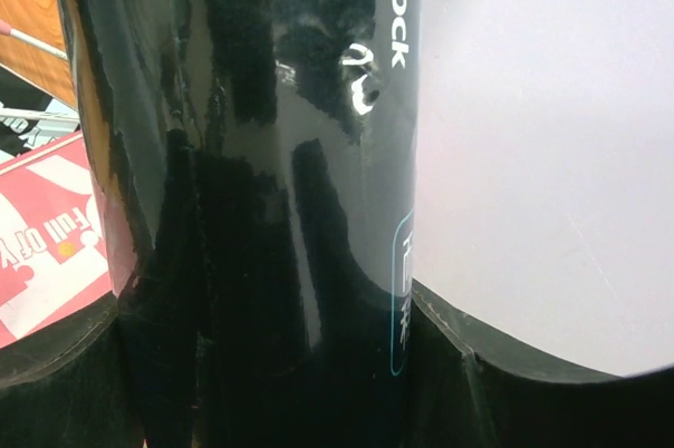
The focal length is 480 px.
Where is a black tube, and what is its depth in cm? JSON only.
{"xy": [244, 59], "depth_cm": 6.6}
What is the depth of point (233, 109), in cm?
6.8
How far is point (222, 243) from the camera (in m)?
0.076
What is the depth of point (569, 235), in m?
0.509
